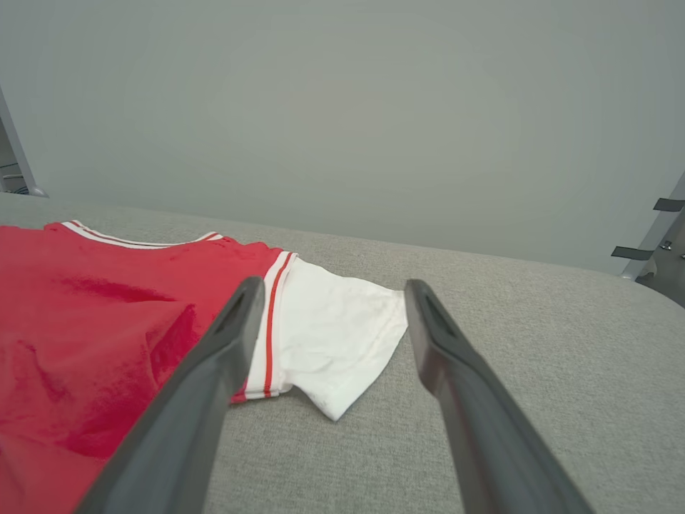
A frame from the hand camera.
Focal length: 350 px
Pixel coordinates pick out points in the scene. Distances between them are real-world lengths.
What's the as-the-crow-flies distance from the spot at pixel <245, 479> to the spot at pixel <451, 359>? Tell me briefly. -> Around 14.3 centimetres, point to point.
Compare the spot at pixel <46, 34> with the spot at pixel <439, 495>: which one is closer to the camera? Tell me briefly. -> The spot at pixel <439, 495>.
What distance separates the spot at pixel <532, 300> from the camera? Tell me briefly. -> 33.2 centimetres.
Which of the spot at pixel <245, 479> and the spot at pixel <451, 359> is at the front, depth-wise? Answer in a sentence. -> The spot at pixel <451, 359> is closest.
I'm checking: the spot at pixel <503, 253> further than 100 centimetres from the camera? -> No.
From where this photo was taken, how far away is the spot at pixel <486, 388>? Tell me briefly. -> About 7.2 centimetres.
